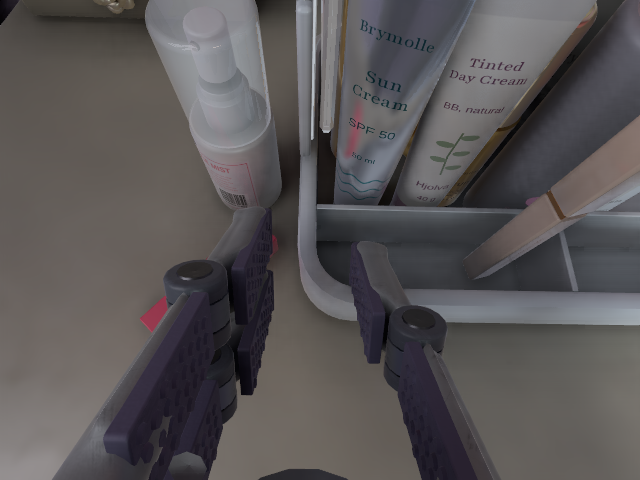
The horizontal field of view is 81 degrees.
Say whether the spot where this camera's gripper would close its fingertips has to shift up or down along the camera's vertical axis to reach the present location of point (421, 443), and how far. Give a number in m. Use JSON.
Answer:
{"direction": "down", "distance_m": 0.027}

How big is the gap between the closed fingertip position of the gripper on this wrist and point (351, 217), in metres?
0.072

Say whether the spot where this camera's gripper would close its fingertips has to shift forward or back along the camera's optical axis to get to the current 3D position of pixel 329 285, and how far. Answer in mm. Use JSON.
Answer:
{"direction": "forward", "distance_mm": 39}

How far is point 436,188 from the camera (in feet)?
0.583

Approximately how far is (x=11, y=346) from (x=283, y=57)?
25.6 centimetres

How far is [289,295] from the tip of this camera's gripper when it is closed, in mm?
90

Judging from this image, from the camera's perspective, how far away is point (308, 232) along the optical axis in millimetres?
181

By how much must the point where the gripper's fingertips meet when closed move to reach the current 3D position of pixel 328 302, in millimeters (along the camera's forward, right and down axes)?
(49, 7, 14)

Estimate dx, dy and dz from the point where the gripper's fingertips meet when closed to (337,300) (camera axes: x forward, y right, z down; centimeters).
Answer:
(3.9, 1.1, 1.2)

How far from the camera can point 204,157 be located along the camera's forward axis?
18.7 cm

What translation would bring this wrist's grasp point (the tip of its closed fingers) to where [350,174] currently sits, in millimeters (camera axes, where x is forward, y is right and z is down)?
(44, 17, -47)

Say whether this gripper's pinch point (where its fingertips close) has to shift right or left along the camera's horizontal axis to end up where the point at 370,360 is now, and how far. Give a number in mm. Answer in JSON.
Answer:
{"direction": "right", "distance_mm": 18}

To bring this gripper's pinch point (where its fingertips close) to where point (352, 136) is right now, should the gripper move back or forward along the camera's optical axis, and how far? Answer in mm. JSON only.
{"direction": "forward", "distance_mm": 23}

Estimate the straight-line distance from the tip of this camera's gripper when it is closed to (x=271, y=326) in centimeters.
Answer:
9.0

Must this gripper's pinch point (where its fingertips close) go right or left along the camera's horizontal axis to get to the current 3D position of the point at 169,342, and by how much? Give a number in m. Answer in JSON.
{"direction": "left", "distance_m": 0.025}

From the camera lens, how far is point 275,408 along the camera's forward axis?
196 millimetres

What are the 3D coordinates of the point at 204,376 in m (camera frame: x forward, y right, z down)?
(0.082, -0.025, 0.030)

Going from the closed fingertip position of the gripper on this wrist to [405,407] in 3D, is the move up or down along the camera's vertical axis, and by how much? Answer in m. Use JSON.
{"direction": "down", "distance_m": 0.023}

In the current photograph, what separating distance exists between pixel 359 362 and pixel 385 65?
15.0cm

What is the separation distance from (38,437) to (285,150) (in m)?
0.210
